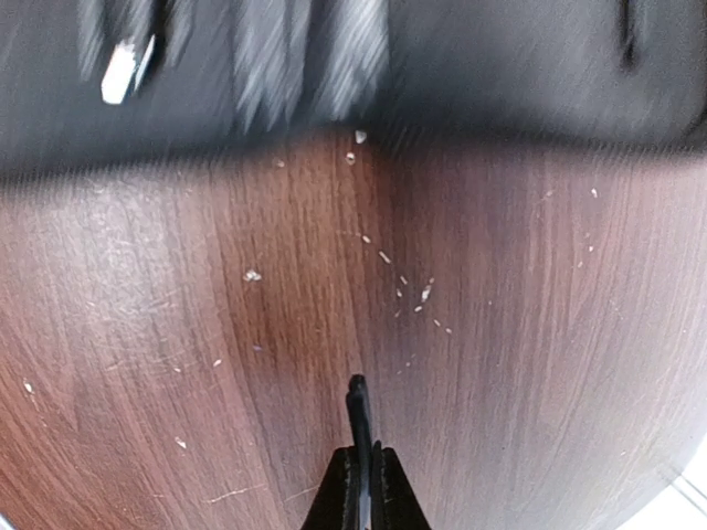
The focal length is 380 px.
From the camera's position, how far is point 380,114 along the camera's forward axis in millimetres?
88

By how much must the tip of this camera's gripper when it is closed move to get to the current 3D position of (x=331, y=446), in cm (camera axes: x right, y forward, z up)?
(-1.1, 2.7, -0.9)

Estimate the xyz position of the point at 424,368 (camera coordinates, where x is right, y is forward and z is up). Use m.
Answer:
(0.022, 0.119, -0.035)

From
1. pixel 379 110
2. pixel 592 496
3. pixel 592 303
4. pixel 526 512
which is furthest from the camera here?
pixel 592 496

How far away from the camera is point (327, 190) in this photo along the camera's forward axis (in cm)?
9.1

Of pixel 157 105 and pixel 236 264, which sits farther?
pixel 236 264

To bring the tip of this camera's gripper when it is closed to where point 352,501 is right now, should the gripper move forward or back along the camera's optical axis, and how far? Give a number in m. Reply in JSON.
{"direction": "back", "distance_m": 0.023}

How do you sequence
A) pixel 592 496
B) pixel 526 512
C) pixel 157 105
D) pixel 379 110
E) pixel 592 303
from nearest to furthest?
pixel 157 105
pixel 379 110
pixel 592 303
pixel 526 512
pixel 592 496

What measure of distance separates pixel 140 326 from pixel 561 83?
0.145 metres

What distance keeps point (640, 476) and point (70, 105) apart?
477 mm

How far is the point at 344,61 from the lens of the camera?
8.1cm

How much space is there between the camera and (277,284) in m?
0.095

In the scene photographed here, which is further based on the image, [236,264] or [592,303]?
[592,303]

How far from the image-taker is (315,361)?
4.18 inches

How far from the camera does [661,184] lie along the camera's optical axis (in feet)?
0.424

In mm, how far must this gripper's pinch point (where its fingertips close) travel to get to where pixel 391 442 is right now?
38

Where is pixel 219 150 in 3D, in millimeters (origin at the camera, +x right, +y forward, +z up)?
(-32, 80, 26)

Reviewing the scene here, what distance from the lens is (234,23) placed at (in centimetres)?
6.6

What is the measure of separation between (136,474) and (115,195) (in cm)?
9.7

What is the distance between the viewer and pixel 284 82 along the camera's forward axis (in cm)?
7.7

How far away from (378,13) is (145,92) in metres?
0.058

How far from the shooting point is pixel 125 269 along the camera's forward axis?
82mm

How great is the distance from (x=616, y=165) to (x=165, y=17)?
0.152 meters

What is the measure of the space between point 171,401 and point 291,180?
73 mm

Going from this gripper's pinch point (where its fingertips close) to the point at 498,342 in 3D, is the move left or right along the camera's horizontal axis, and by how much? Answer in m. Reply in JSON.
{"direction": "right", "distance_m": 0.048}

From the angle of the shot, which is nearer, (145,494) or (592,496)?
(145,494)

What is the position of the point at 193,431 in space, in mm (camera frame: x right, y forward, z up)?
(-52, 103, -53)
